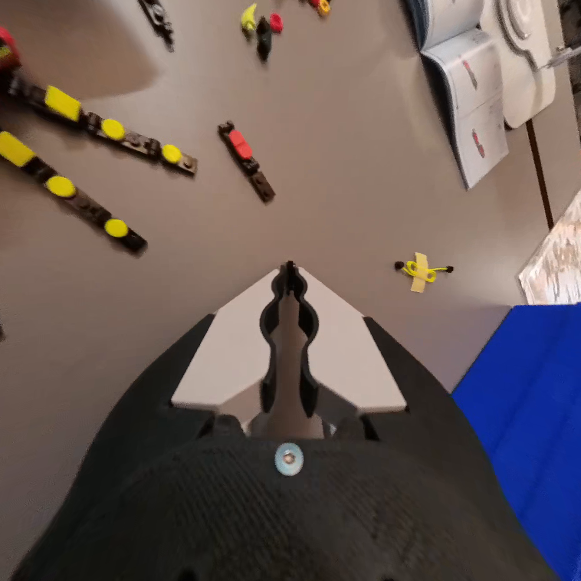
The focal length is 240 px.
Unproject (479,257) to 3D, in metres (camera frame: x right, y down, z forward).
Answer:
(0.204, -0.035, 0.264)

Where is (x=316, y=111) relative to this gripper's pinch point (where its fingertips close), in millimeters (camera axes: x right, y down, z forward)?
(18, -108, 15)

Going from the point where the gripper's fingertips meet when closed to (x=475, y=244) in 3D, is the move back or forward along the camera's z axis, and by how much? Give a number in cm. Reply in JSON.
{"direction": "forward", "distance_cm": 10.7}

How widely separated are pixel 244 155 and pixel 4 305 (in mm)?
129

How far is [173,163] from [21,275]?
0.083 meters

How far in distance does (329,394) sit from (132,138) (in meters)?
0.140

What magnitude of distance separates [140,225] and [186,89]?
7.8 centimetres

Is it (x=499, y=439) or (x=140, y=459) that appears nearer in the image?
(x=140, y=459)

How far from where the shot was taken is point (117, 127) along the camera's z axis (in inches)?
4.36

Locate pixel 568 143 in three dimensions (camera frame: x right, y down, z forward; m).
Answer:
(0.420, -0.222, 0.368)

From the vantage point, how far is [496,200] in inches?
10.93

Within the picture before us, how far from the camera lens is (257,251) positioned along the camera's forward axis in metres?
0.150

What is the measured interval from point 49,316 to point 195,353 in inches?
3.16

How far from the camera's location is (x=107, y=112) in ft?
0.377

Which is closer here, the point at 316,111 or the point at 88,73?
the point at 88,73

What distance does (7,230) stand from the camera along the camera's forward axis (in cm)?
10.0

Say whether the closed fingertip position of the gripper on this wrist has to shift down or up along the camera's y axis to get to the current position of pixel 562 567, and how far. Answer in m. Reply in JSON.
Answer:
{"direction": "down", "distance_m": 0.154}

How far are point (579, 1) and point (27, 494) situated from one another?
415.2 cm

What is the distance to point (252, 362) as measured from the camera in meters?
0.075

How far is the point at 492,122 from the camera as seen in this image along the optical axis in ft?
0.858

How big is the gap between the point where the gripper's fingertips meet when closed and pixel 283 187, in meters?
0.053

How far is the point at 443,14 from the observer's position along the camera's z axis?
207 millimetres

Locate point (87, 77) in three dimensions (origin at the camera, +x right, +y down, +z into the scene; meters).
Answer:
(-0.093, -0.097, 0.111)

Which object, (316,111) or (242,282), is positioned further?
(316,111)

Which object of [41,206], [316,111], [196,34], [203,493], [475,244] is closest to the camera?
[203,493]

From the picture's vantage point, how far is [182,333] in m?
0.131

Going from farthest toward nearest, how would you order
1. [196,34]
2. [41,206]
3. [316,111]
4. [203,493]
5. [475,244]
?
[475,244], [316,111], [196,34], [41,206], [203,493]
